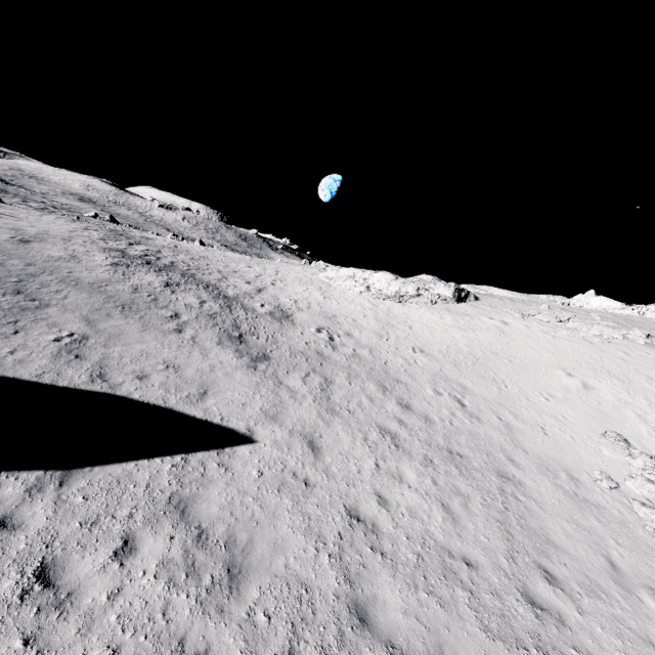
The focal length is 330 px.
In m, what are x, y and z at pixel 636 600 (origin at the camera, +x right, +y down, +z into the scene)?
(7.19, 6.35, 7.63)

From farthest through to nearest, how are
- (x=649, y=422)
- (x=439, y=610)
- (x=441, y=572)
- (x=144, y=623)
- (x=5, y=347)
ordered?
(x=649, y=422), (x=5, y=347), (x=441, y=572), (x=439, y=610), (x=144, y=623)

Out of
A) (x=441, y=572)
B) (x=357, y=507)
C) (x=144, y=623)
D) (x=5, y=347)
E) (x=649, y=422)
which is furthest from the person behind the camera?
(x=649, y=422)

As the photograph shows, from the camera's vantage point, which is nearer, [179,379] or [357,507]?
[357,507]

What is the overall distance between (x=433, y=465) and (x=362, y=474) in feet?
8.95

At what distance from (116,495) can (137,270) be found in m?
17.2

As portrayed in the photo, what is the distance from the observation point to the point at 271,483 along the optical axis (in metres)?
8.20

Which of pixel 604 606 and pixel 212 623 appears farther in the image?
pixel 604 606

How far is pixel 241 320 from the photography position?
58.1 ft

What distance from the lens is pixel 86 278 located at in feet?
53.1

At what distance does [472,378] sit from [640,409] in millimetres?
7855

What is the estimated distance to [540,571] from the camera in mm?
7805

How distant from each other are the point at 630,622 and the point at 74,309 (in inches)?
747

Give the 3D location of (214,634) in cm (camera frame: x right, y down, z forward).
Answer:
(-174, 472, 504)

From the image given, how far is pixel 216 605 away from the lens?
5398mm

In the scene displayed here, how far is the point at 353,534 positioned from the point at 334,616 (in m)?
1.83

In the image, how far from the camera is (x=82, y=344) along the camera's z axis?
11070 millimetres

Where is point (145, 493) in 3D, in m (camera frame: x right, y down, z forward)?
(-3.83, 3.51, 6.90)

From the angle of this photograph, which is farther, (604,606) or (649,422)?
(649,422)

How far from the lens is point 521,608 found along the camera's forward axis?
686cm

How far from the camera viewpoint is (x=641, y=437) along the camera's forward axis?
14188mm

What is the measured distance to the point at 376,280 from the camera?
97.8ft

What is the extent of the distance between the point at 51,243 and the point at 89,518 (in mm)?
20650
